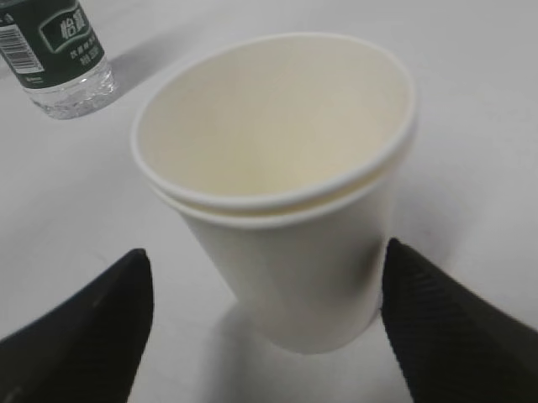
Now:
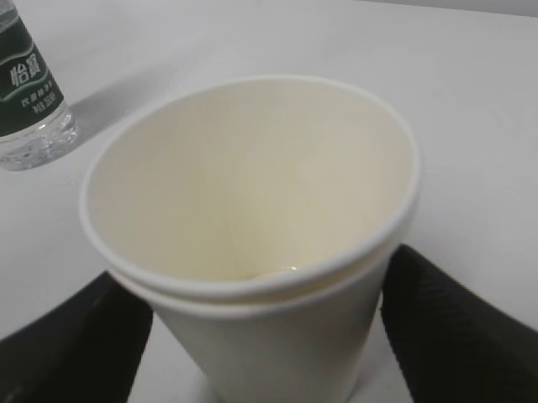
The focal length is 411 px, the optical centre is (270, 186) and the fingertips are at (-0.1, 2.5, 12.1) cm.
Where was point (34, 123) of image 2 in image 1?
[80, 75]
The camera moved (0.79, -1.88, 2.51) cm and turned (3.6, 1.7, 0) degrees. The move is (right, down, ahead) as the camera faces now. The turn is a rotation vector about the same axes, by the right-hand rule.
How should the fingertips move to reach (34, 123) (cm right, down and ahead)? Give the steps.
In image 1: (80, 75)
Lens distortion: small
With the camera's turn undone = (80, 75) rotated by (-3.6, -1.7, 0) degrees = (68, 101)
Disparity in x = 68 − 34 = 34 px
Pixels from centre = 68 − 270 = -202 px
Depth = (focal length × move right − pixels from centre × move ahead) / disparity = (411 × 0.79 − (-202) × 2.51) / 34 = (324.69 − (-507.02)) / 34 = 831.71 / 34 = 24.5 cm
Right of the camera ≈ -13.9 cm
Down from the camera ≈ -3.7 cm
From the fingertips = (right, down, depth) − fingertips = (-13.9, -3.7, 24.5) − (-0.1, 2.5, 12.1) = (-13.8, -6.2, 12.4) cm
Between the fingers? no
